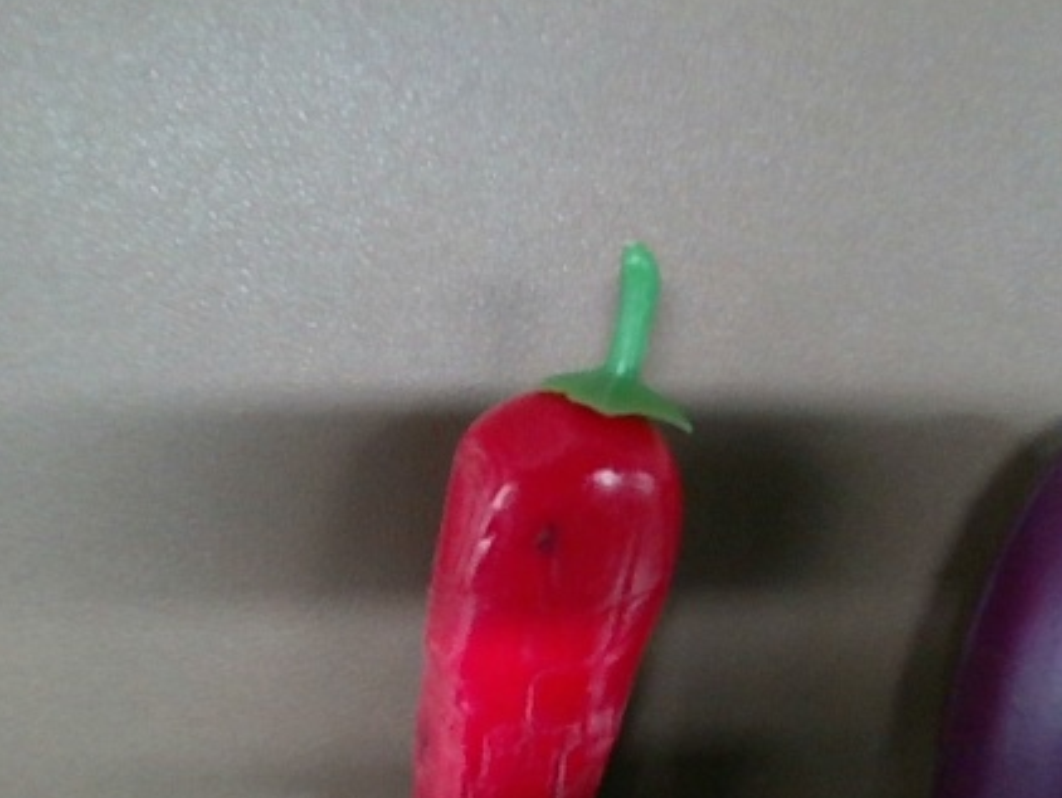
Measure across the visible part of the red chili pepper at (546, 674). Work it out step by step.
Real span ≈ 2.8 cm
Endpoints: (424, 652), (630, 690)
Apparent span = √((630 - 424)² + (690 - 652)²) = 209 px
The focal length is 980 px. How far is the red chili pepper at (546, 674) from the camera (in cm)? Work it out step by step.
Distance from the camera = focal length · real span / apparent span = 980 · 2.8 / 209 = 13.1 cm
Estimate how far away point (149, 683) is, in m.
0.144
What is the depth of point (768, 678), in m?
0.152
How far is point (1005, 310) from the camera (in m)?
0.146
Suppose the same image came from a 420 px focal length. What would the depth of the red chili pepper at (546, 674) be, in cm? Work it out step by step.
Distance from the camera = focal length · real span / apparent span = 420 · 2.8 / 209 = 5.6 cm
